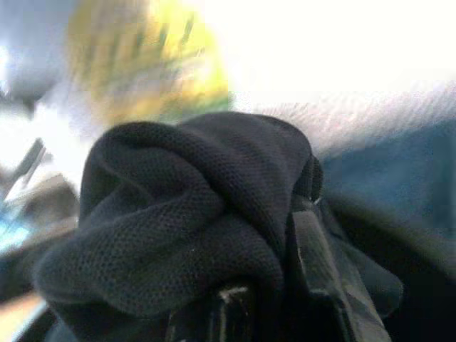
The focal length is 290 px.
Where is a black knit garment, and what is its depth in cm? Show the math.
Position in the image: (186, 201)
Edge pixels: (164, 124), (180, 305)
Size in the image = √((180 - 164)² + (305 - 124)²) = 182 px
Actual size ≈ 3.7 cm
Depth = focal length × actual size / size in the image = 290 × 3.7 / 182 = 5.9 cm
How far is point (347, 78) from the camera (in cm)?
18.3
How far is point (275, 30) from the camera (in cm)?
15.6
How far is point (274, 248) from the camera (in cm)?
6.1
